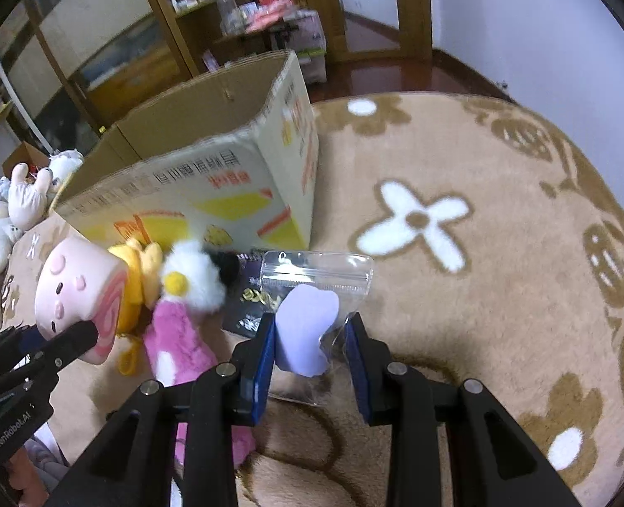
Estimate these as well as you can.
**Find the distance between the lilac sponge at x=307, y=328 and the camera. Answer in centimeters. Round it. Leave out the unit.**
11

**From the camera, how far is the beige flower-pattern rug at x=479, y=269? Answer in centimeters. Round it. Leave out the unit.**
16

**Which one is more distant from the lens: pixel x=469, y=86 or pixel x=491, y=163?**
pixel x=469, y=86

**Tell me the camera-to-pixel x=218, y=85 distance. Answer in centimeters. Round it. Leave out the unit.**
20

